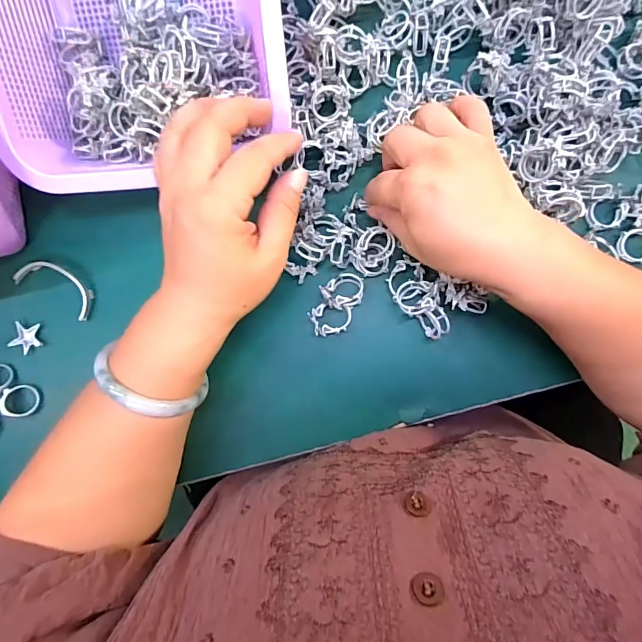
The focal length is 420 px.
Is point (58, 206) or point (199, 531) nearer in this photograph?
point (199, 531)

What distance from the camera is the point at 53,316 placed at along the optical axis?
0.326m

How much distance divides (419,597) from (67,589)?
0.565ft

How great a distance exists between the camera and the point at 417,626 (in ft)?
0.571

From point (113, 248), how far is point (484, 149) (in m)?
0.291

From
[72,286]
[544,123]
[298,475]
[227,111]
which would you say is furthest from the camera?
[72,286]

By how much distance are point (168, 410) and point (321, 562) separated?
4.75 inches

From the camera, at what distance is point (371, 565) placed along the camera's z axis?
0.189m

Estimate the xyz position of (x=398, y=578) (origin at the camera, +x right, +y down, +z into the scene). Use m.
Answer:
(0.034, 0.113, 0.188)

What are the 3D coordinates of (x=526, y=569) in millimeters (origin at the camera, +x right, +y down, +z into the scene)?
(89, 107, 181)

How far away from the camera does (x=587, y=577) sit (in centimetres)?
17.2

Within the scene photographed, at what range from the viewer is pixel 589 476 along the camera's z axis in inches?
8.39

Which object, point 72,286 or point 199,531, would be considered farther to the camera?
point 72,286

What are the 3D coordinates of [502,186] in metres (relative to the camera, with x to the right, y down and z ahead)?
(0.104, -0.077, 0.232)

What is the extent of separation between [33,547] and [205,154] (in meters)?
0.232

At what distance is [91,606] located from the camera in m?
0.216

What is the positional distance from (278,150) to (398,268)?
125 mm

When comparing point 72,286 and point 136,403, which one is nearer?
point 136,403

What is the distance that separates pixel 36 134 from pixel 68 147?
2.1 centimetres

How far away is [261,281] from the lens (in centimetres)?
24.0

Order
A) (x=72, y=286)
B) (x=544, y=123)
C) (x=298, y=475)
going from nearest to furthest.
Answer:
(x=298, y=475) < (x=544, y=123) < (x=72, y=286)

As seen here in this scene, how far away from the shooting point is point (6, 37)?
270 millimetres

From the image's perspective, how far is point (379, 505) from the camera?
212mm
